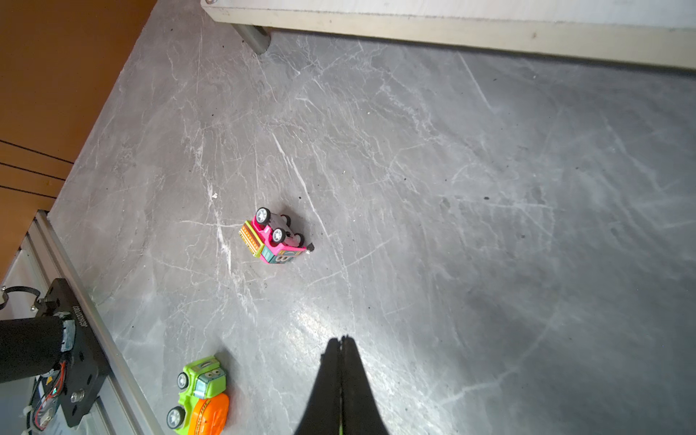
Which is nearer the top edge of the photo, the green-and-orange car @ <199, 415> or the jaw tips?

The jaw tips are closer to the top edge than the green-and-orange car @ <199, 415>.

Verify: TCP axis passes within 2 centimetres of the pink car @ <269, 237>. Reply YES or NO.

NO

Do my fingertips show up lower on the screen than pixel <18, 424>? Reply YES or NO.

NO.

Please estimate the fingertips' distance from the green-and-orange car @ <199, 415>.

It measures 16.4 centimetres.

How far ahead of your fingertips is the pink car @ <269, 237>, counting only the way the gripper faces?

The pink car @ <269, 237> is 9.8 centimetres ahead.

